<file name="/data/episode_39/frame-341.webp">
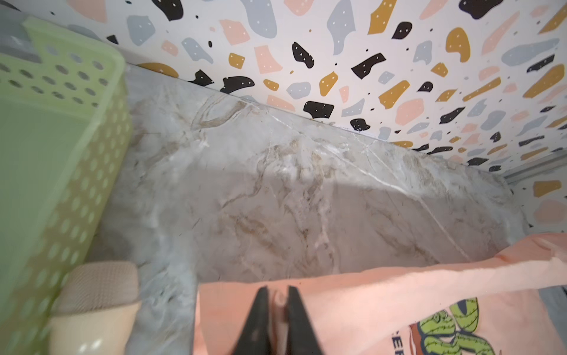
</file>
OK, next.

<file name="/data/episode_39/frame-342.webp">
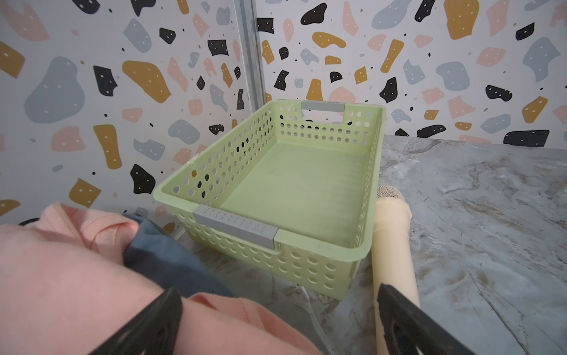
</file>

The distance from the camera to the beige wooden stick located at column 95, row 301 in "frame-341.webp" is 12.8 centimetres.
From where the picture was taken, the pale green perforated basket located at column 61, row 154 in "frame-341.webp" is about 18.9 centimetres away.
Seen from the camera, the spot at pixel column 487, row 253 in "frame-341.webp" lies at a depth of 39.8 centimetres.
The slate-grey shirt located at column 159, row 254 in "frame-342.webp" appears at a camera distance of 14.7 centimetres.
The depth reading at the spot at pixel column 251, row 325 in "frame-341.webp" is 7.0 centimetres.
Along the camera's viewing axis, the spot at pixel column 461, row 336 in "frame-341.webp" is 28.6 centimetres out.
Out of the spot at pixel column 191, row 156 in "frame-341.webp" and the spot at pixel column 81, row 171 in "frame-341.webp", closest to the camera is the spot at pixel column 81, row 171 in "frame-341.webp".
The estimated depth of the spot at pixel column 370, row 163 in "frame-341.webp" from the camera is 36.5 centimetres.
